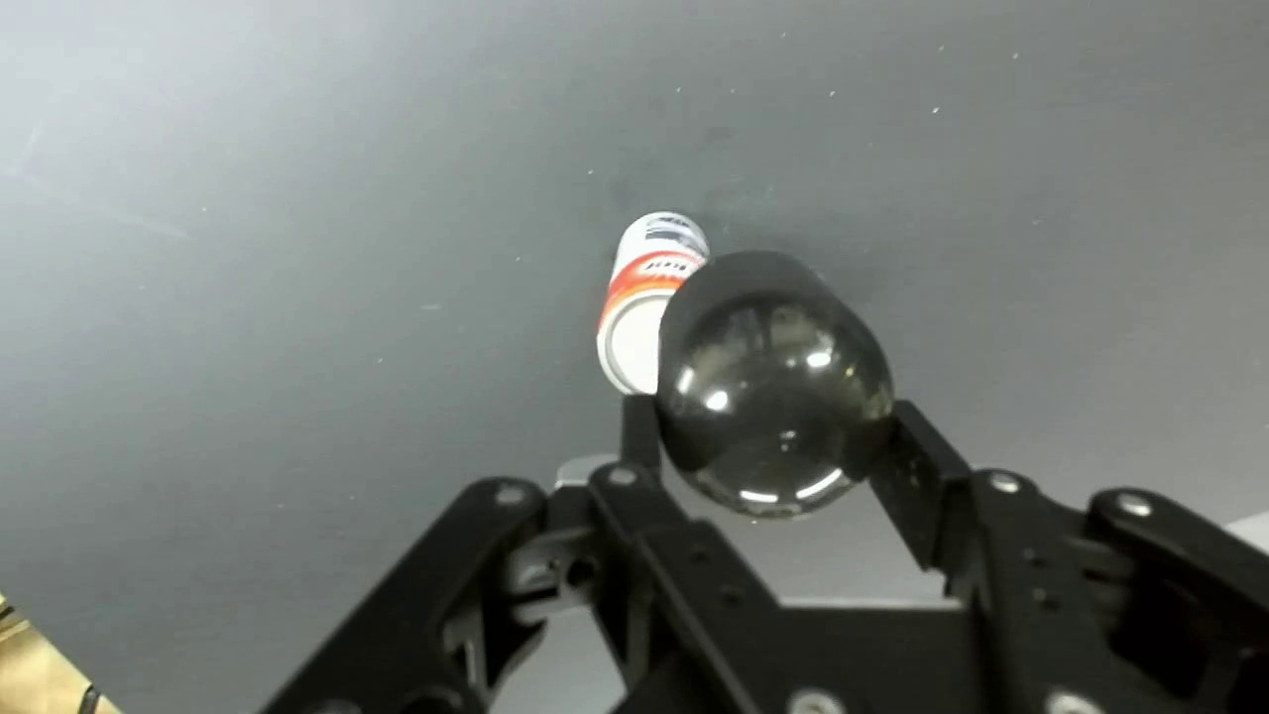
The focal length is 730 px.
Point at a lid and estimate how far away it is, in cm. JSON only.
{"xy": [774, 377], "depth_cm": 14.5}
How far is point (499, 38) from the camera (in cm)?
38.5
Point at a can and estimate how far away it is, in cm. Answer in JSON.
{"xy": [654, 272], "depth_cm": 30.5}
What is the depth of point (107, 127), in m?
0.410
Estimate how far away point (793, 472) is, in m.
0.147
